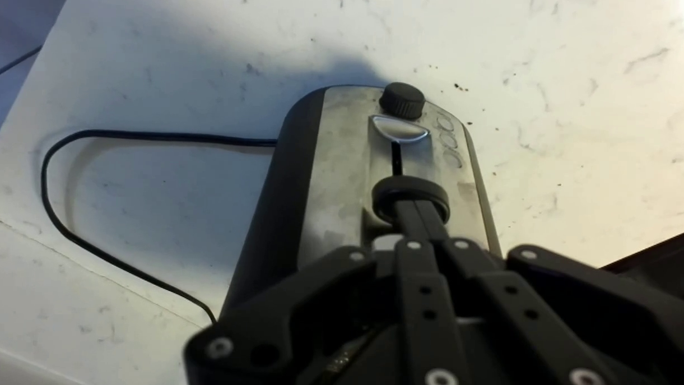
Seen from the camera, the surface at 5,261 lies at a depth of 0.41 meters.
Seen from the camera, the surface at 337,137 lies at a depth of 0.23 meters.
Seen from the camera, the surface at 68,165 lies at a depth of 0.37 meters.
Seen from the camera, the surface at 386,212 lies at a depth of 0.19 meters.
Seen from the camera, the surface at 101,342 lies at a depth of 0.44 meters.
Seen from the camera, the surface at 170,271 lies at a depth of 0.45 meters.
